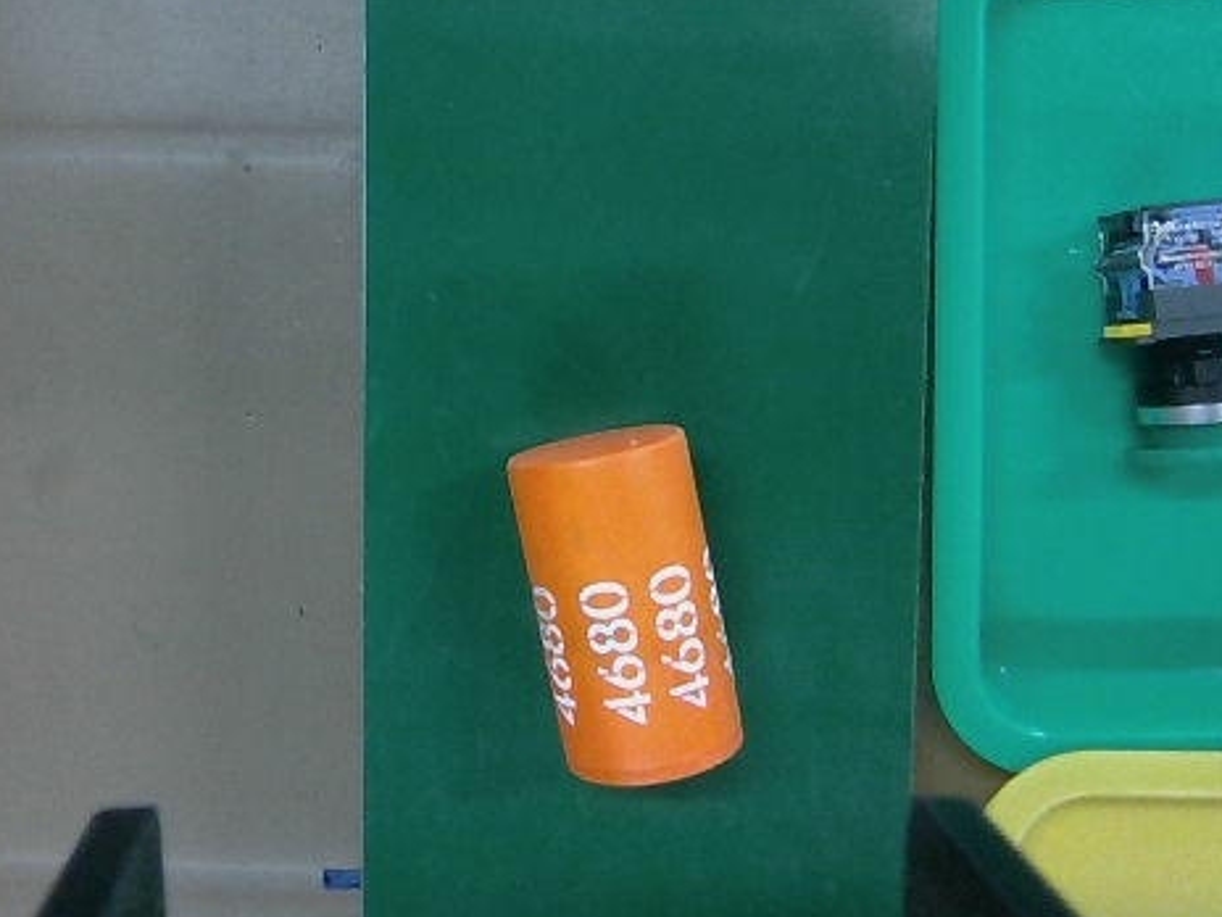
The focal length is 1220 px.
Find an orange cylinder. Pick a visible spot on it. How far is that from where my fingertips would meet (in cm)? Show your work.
Where the fingertips would meet: pixel (530, 839), depth: about 16.0 cm
Orange cylinder: pixel (604, 501), depth: about 29.2 cm
Ahead = object depth - fingertip depth = 29.2 - 16.0 = 13.2 cm
Right of the fingertips: about 2.7 cm
Down from the fingertips: about -3.1 cm
Straight-line distance = sqrt(ahead^2 + right^2 + down^2) = sqrt(13.2^2 + 2.7^2 + (-3.1)^2) = 13.8 cm
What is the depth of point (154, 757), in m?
0.408
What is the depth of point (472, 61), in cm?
31.6
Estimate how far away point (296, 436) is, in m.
0.397
